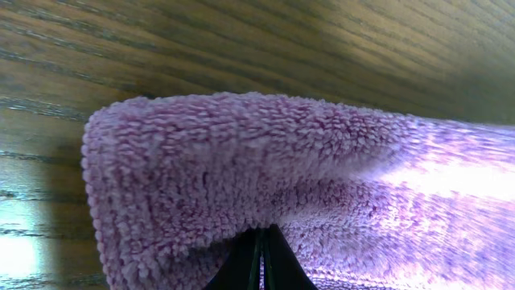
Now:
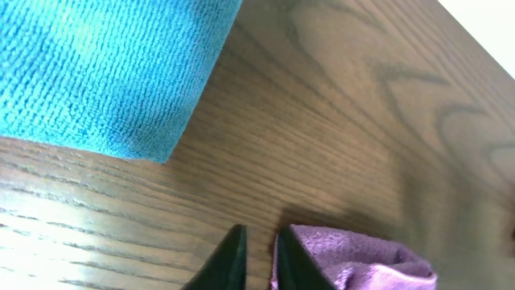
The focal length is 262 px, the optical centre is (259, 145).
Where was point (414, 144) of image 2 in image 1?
out of view
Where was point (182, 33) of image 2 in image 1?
out of view
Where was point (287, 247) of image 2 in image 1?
on the gripper
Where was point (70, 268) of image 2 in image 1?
out of view
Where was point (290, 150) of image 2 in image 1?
out of view
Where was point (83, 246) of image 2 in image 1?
out of view
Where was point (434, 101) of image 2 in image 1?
out of view
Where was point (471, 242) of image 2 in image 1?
out of view
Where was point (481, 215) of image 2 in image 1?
out of view
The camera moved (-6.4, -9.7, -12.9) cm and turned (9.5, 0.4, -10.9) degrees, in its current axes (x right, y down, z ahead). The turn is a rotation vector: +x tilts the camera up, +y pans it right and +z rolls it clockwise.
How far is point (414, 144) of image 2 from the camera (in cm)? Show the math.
Match in image 1: out of view, so can't triangulate
Depth by eye ≈ 25.6 cm
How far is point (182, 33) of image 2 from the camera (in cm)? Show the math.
Match in image 1: out of view, so can't triangulate
Depth by eye ≈ 10.9 cm
